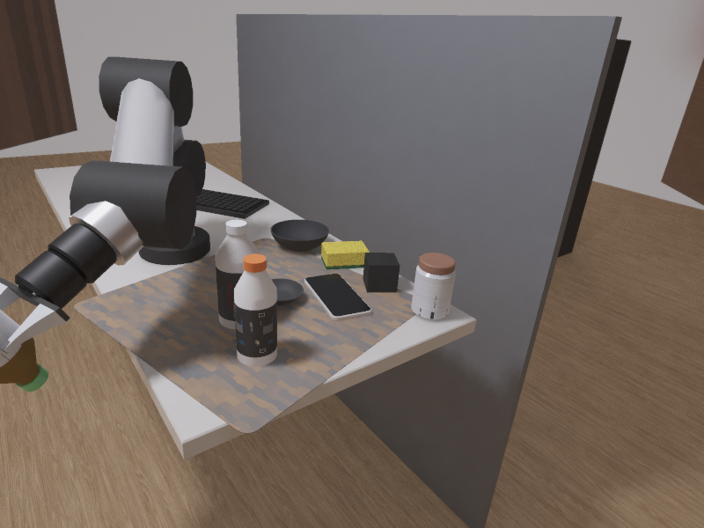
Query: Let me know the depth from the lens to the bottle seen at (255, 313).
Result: 24.7 in
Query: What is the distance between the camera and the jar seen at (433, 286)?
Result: 30.4 in
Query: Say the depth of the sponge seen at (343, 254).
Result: 37.4 in
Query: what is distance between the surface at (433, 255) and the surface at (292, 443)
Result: 36.1 in
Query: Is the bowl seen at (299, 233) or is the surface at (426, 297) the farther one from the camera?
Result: the bowl seen at (299, 233)
